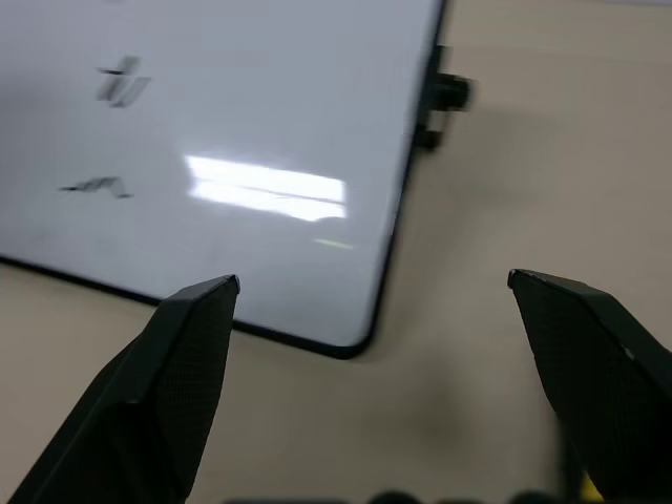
Q1. Compute the depth difference, point (390, 102) minus point (608, 305). Use millimetres. No need to be exact.
A1. Something like 102 mm.

Q2. Which object, point (163, 386) or point (377, 177), has more distance to the camera?
A2. Point (377, 177) is further away.

Q3. Would point (406, 100) be more than 100 mm from the camera in this shot?
A3. Yep.

Q4. Compute the depth of point (379, 261) in camera coordinates. Use millimetres. No need to be exact.
A4. 164 mm or so.

Q5. What depth does the camera see point (384, 172) at in millimetres? No need to be exact.
A5. It's 173 mm away.

